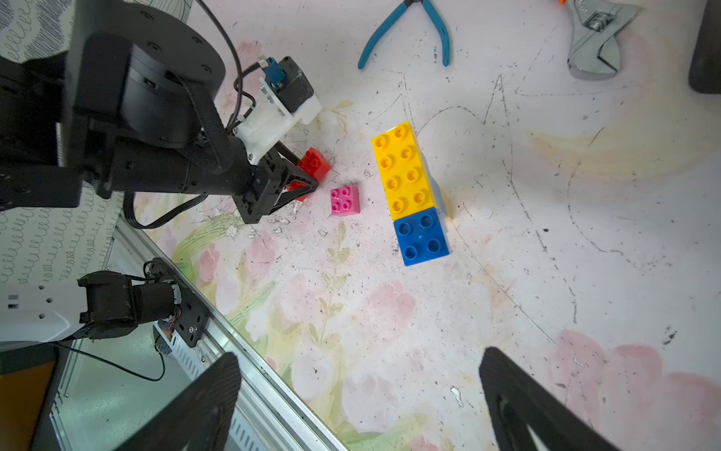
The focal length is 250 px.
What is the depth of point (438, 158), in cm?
28.8
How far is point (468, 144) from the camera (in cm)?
27.4
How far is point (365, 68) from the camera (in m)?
0.340
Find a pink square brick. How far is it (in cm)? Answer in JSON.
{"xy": [344, 196], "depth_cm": 31.3}
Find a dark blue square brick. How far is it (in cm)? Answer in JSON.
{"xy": [419, 229], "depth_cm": 17.6}
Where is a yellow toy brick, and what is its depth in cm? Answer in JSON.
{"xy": [401, 168], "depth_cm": 18.5}
